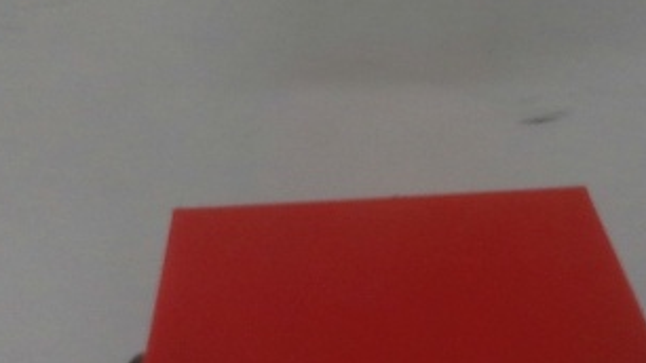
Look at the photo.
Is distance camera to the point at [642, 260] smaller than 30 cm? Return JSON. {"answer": true}
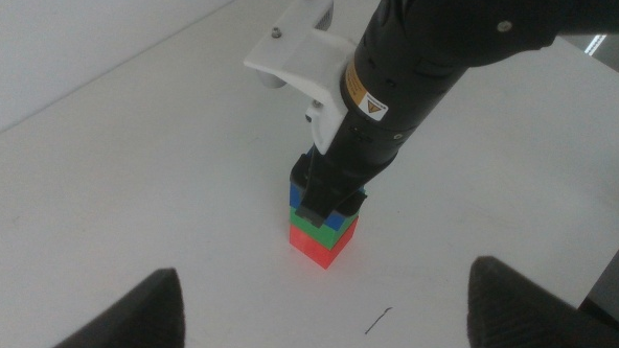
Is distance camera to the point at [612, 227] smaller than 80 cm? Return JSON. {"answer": true}
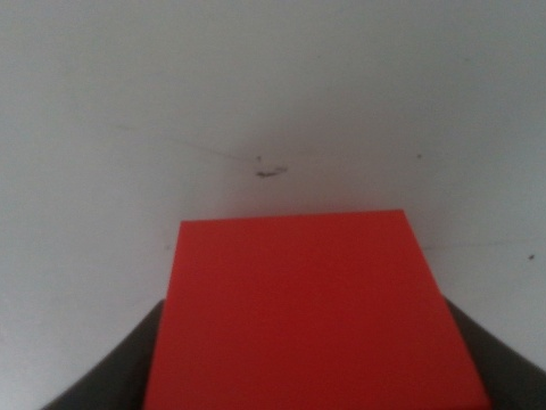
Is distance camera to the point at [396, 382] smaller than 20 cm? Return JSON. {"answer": true}
